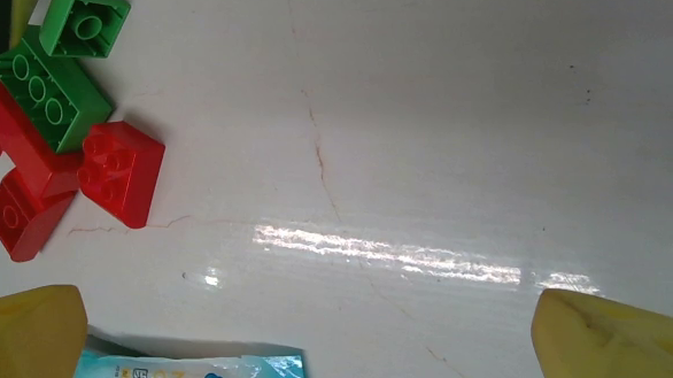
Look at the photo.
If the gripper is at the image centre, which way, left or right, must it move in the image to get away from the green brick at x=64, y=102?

right

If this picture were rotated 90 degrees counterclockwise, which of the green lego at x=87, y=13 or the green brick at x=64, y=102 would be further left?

the green lego

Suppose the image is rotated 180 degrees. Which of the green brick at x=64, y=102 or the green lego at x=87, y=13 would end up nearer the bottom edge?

the green lego

